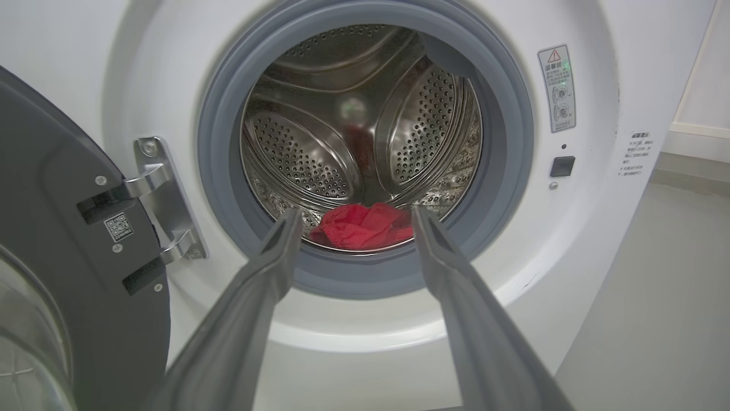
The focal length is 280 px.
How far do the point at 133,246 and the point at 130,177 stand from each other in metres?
0.069

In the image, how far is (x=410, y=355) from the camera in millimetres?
410

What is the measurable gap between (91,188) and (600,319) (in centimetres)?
93.4

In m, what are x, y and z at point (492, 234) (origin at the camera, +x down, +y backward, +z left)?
(0.044, -0.336, -0.154)

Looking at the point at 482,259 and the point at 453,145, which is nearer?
the point at 482,259

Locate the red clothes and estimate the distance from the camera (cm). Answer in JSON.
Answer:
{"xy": [365, 225], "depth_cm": 46.1}

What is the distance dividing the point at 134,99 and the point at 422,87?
0.535m

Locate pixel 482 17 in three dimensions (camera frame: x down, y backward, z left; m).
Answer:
(-0.149, -0.229, -0.099)

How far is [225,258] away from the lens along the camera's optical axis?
13.07 inches

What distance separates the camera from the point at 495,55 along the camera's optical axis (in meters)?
0.241

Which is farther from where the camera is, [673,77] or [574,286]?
[574,286]

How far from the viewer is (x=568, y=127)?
0.915ft

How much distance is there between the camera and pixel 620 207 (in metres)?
0.306

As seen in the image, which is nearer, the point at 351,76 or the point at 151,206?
the point at 151,206

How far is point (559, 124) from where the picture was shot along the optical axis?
0.277 m

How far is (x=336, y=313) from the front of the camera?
0.387 metres

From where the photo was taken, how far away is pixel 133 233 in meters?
0.239

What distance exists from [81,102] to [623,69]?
462mm
